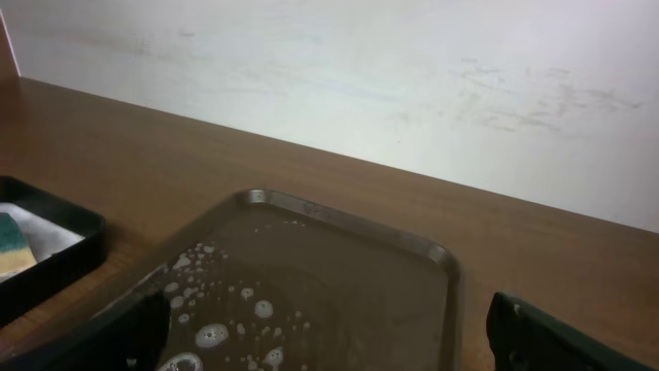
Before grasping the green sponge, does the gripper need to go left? Yes.
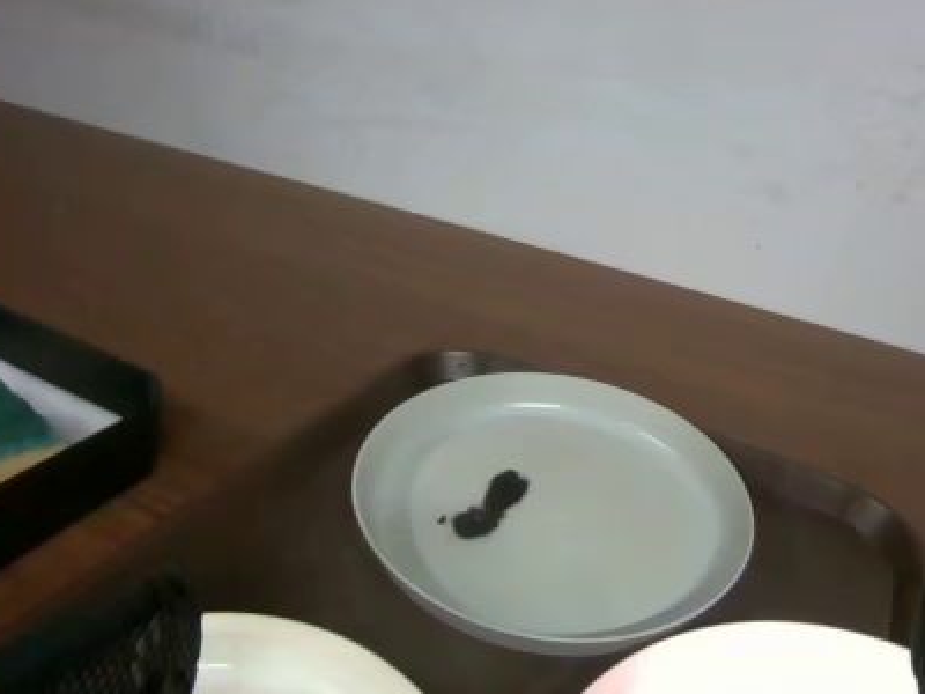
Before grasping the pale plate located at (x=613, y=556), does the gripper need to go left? No.
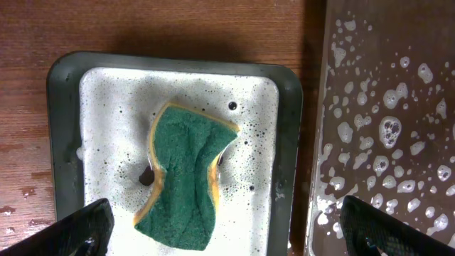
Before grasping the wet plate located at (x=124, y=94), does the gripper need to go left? Yes.
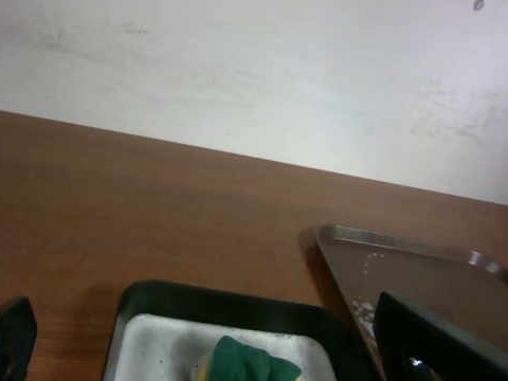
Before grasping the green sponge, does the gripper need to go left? No.
